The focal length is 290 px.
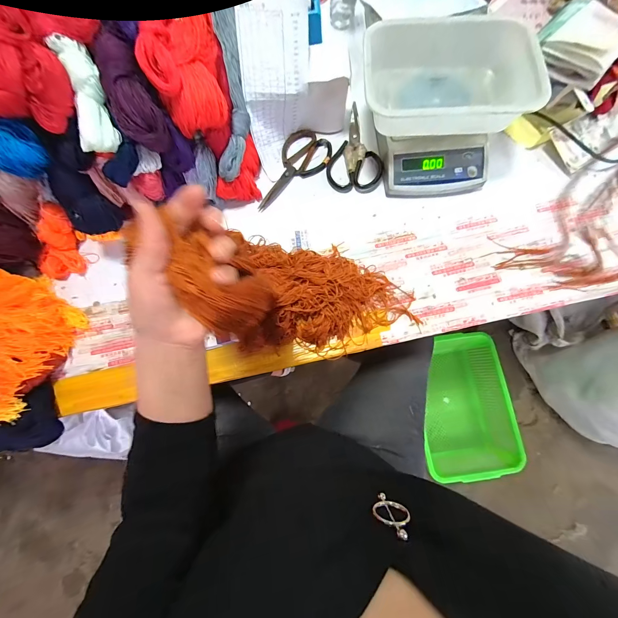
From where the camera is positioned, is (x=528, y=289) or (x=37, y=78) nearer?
(x=37, y=78)

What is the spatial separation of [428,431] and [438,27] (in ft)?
3.71

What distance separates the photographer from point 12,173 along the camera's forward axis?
17.64 inches

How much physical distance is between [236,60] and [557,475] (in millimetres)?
1546

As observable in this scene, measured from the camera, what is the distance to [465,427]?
3.367ft

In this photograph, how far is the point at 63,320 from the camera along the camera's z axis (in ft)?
1.69

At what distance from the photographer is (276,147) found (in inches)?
23.40

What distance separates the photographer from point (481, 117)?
46.4 cm

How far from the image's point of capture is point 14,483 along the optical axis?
3.511ft

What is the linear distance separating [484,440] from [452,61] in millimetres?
1079

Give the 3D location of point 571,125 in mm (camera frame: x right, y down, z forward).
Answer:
(526, -369, 573)

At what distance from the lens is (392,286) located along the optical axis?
20.42 inches

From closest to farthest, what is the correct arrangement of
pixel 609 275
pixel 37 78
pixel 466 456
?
pixel 37 78, pixel 609 275, pixel 466 456

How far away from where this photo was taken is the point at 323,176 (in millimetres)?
580

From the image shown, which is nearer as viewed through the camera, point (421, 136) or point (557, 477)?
point (421, 136)

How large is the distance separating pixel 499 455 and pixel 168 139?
1.25 metres

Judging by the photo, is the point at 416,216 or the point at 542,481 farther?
the point at 542,481

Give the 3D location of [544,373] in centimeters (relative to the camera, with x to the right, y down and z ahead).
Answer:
(82.1, 22.6, 99.5)

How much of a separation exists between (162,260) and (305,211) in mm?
392

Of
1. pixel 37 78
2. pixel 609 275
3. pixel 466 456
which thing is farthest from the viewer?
pixel 466 456

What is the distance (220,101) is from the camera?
17.91 inches

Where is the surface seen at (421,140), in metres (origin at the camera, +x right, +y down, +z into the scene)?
(0.208, -0.313, 0.528)

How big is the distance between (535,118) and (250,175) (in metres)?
0.60
